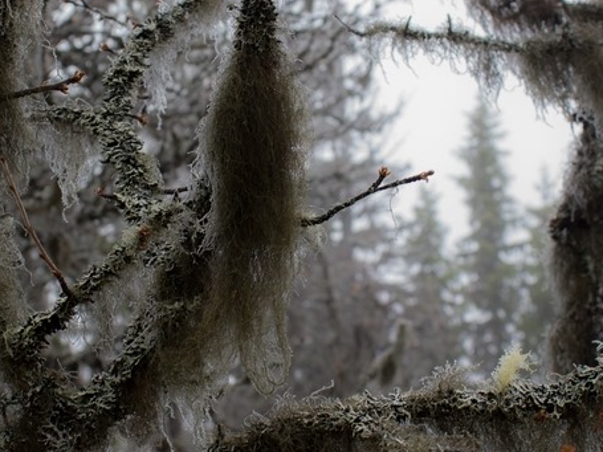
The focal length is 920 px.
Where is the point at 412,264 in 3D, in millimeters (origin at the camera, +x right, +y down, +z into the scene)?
(2087, 730, 17554)

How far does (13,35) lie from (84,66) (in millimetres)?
3498

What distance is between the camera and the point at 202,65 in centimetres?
625

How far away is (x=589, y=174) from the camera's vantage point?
4264 mm

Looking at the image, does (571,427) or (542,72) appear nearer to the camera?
(571,427)

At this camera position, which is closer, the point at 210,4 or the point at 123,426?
the point at 123,426

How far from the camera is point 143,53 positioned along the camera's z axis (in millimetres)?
2602

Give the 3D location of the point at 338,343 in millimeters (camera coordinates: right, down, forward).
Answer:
(368, 1182, 9220)

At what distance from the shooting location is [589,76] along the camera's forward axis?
375cm

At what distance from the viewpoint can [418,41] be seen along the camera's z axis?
11.3 feet

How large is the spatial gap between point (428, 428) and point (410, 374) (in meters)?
8.15

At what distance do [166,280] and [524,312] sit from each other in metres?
15.4

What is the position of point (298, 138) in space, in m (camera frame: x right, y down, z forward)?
(-0.01, -0.20, 2.10)

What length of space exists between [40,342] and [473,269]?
16.7 meters

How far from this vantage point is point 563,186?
4.37m

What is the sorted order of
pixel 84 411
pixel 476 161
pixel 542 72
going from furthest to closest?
pixel 476 161
pixel 542 72
pixel 84 411

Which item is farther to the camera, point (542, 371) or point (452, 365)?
point (542, 371)

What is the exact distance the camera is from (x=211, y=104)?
6.76ft

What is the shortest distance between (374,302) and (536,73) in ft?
22.7

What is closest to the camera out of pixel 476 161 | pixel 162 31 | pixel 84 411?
pixel 84 411

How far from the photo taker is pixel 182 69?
21.6ft

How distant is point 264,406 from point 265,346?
7381 mm

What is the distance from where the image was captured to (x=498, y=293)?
17189 millimetres
